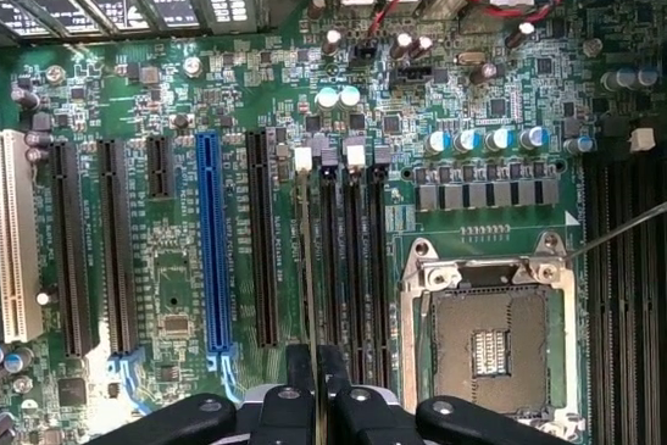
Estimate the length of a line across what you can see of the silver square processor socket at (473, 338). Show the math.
Real size ~ 7.7 cm
Opposite edges: (402, 342), (576, 334)
Apparent size = sqrt((576 - 402)**2 + (342 - 334)**2) = 174 px
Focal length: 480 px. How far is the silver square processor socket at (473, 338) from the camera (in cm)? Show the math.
Depth = focal length * real size / apparent size = 480 * 7.7 / 174 = 21.2 cm
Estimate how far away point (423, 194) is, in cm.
20.1
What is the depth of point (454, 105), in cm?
20.5
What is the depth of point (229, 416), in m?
0.10
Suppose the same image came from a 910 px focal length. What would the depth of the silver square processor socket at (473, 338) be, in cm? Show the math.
Depth = focal length * real size / apparent size = 910 * 7.7 / 174 = 40.3 cm
